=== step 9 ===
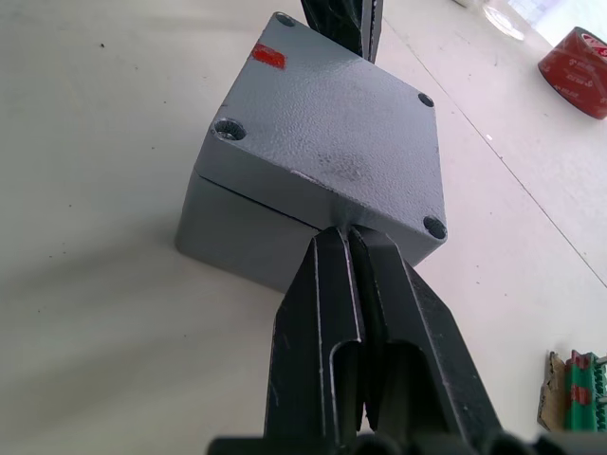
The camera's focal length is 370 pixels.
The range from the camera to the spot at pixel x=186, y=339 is 4.5 inches.
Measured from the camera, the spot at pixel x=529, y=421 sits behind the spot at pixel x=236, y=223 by 2.1 inches.
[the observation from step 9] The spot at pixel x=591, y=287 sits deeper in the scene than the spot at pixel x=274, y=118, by 5.7 inches.
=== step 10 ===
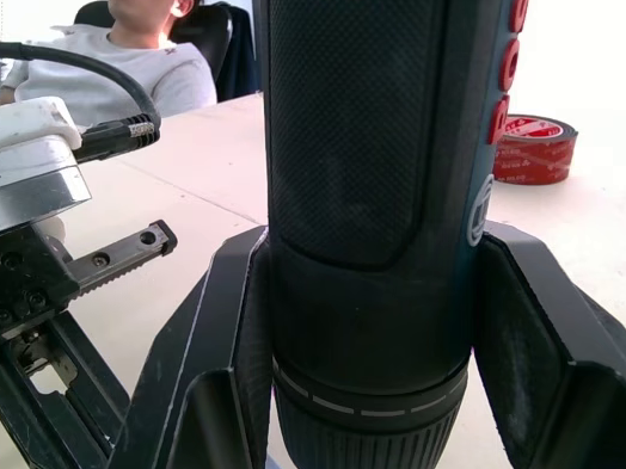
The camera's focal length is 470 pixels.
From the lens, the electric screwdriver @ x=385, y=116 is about 2.4 inches away.
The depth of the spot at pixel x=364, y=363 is 3.0 inches.
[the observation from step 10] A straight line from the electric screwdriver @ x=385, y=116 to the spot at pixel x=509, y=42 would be 0.7 inches long.
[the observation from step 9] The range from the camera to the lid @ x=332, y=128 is 4.3 inches.
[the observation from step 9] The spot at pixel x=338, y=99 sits 4.7 inches from the camera.
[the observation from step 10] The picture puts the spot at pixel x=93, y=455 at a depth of 4.9 inches.
